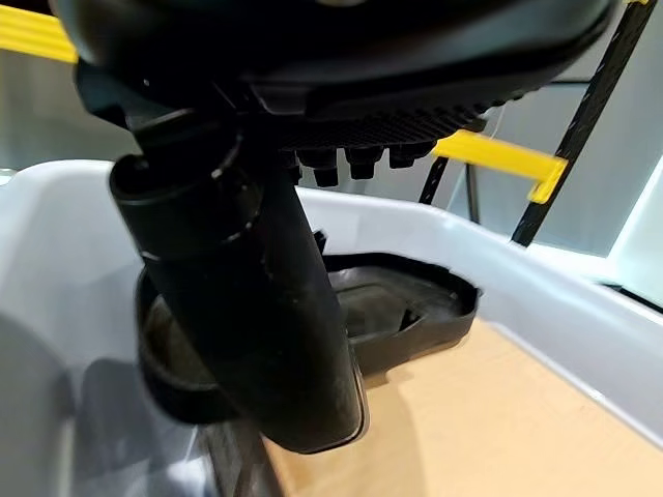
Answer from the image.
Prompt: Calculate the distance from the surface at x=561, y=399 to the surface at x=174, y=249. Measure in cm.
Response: about 28.8cm

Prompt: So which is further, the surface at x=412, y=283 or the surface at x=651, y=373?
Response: the surface at x=412, y=283

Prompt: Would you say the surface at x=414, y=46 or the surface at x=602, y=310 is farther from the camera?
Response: the surface at x=602, y=310

